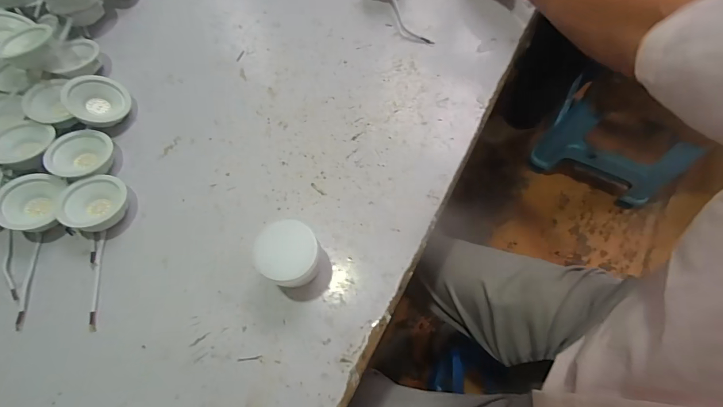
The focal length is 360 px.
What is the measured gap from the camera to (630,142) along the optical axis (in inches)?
48.49

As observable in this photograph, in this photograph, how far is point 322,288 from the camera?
1.286 ft

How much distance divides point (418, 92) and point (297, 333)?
1.081ft

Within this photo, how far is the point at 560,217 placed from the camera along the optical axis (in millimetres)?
1159

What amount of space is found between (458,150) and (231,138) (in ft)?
0.95

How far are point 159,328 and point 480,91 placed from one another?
0.47 meters

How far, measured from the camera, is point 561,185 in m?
1.19

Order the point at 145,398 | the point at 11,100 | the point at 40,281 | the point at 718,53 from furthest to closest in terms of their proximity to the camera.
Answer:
the point at 11,100 → the point at 40,281 → the point at 145,398 → the point at 718,53

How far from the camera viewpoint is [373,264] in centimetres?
40.0

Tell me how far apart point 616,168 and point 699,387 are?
1045mm

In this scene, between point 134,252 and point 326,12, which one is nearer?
point 134,252

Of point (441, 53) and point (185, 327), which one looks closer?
point (185, 327)

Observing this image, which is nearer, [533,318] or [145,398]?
[145,398]

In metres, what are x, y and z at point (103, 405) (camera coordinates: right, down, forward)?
(-0.258, 0.202, 0.363)

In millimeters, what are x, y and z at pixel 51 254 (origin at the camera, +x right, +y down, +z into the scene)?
(-361, 60, 423)

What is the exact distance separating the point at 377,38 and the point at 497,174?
2.815ft

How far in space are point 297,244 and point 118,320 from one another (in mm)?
221

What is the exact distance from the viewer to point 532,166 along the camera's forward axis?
1224 mm

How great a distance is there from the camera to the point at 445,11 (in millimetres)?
525

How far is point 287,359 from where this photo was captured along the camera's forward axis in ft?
1.21

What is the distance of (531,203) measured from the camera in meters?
1.19

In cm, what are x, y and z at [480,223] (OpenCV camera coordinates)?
(38.8, 6.6, 118.2)

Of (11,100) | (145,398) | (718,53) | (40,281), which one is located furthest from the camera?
(11,100)
